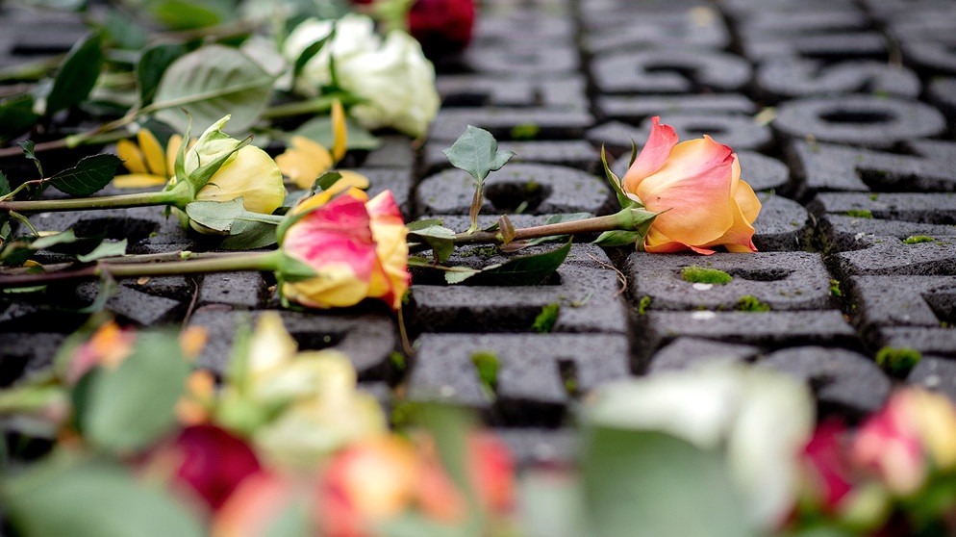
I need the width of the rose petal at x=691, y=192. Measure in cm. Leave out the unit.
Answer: 4.5
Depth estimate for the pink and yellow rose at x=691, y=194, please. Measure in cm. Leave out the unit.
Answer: 54.9
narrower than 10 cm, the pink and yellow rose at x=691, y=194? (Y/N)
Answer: Y
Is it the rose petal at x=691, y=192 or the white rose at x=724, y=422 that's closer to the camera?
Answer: white rose
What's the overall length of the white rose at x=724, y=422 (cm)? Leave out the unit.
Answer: 6.1
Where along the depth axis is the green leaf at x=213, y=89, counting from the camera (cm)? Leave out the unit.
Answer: 66.9
